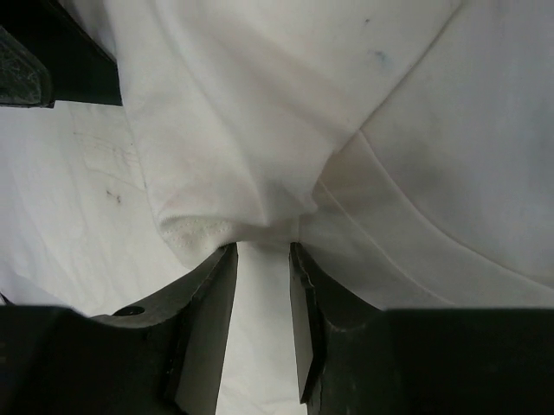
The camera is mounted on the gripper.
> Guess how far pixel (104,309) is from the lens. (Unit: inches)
Along the camera's viewing axis, pixel (104,309) is 12.5 inches out.
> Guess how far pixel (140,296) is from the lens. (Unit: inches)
Along the camera's viewing axis, pixel (140,296) is 10.2 inches out.
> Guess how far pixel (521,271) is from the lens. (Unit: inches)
Along the camera's viewing axis, pixel (521,271) is 4.0 inches out.
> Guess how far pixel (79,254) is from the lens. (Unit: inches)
Along the camera's viewing axis, pixel (79,254) is 11.7 inches out.
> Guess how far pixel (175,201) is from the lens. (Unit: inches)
Along the camera's viewing axis, pixel (175,201) is 6.1 inches out.
